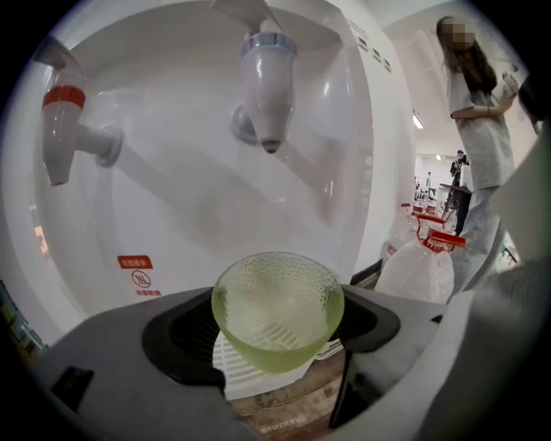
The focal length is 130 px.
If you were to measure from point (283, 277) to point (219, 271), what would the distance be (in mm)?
56

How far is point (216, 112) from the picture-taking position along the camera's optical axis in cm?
7.1

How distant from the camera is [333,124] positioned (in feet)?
0.324

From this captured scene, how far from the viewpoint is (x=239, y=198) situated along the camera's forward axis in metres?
0.094

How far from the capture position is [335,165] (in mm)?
111

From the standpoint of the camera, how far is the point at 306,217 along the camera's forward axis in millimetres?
116

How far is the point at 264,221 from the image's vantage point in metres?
0.106

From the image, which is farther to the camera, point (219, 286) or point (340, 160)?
point (340, 160)

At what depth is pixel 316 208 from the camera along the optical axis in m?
0.116

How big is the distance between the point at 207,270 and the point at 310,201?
0.108 meters

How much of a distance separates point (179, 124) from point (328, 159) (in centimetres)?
12.1

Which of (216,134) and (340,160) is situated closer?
(216,134)

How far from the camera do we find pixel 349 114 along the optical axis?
9.9cm

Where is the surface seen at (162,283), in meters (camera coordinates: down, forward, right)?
(0.057, 0.089, -0.104)

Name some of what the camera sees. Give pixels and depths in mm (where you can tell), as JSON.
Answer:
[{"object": "water dispenser", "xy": [173, 208]}, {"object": "translucent green cup", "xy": [277, 304], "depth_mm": 97}, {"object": "red tap", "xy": [60, 130]}, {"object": "grey-collared tap", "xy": [268, 87]}]

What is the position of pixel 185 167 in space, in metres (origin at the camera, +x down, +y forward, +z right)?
(-0.037, 0.075, -0.063)

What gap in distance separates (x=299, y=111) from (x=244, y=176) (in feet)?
0.231

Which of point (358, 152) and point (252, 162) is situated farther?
point (358, 152)
